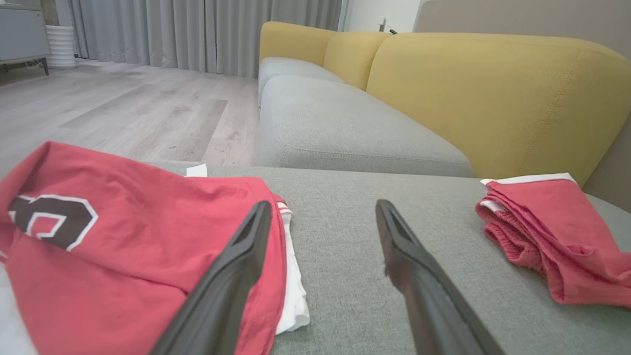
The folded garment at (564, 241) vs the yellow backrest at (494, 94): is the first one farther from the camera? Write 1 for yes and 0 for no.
0

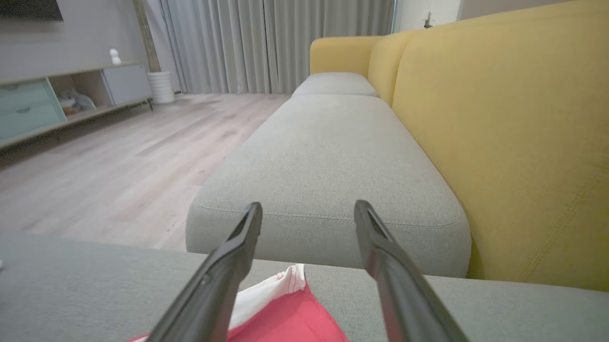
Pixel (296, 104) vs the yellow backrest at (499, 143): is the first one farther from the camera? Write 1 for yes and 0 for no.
1

